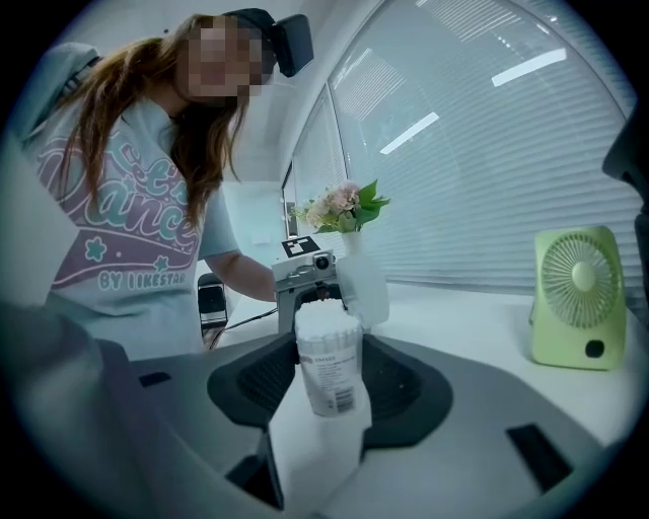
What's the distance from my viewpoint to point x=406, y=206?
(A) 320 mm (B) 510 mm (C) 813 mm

B

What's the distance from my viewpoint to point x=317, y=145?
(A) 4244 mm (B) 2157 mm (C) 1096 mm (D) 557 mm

C

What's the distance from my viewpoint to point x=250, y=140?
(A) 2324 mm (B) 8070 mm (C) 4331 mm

A

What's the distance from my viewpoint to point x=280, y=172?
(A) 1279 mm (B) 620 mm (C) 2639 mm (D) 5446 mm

C

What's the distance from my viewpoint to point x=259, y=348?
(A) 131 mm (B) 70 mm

B

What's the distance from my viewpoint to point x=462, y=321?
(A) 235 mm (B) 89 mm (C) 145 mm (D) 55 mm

A

